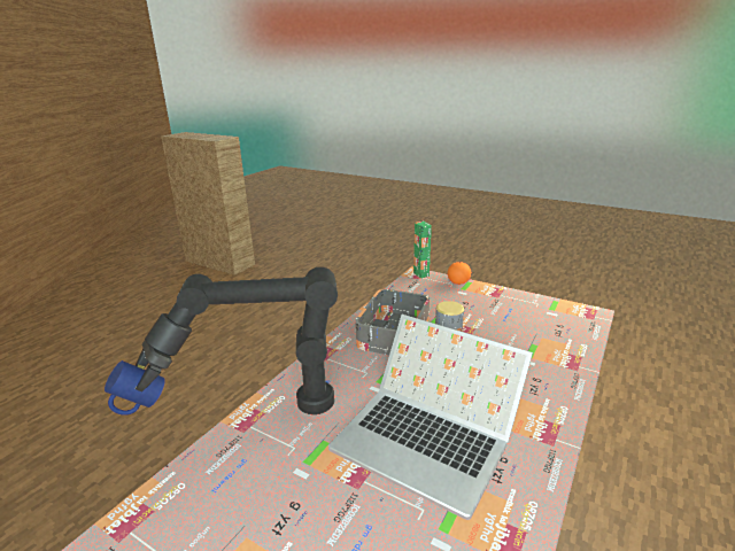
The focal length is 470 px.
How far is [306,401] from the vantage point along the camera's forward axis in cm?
103.5

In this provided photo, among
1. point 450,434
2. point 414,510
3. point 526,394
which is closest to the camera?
point 414,510

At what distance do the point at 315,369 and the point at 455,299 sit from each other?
2.180 feet

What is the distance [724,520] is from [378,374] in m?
1.515

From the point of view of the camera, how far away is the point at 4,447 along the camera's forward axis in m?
2.087

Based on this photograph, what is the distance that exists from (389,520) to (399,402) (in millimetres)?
289

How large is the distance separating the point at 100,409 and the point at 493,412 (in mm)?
2092

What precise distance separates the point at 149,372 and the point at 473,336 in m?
0.678

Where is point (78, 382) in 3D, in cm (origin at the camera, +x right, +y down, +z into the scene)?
(-153.4, 57.0, 249.5)

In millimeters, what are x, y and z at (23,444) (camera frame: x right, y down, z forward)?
(-1536, 757, 2098)

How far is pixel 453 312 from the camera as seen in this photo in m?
1.227

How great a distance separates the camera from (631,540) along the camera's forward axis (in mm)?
1641

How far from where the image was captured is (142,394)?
97.7 cm

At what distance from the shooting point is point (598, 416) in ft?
7.222

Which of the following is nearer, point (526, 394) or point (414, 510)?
point (414, 510)

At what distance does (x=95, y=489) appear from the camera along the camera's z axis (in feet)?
6.143

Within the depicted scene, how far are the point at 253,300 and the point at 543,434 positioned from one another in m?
0.667

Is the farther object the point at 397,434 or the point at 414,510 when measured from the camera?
the point at 397,434

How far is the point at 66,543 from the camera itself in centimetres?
166.5

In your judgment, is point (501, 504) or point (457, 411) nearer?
point (501, 504)

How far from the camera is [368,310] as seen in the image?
1.335 meters

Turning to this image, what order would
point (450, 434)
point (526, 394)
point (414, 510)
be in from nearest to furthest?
point (414, 510) → point (450, 434) → point (526, 394)

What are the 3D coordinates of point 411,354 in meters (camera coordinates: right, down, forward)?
(0.102, 0.181, 1.079)
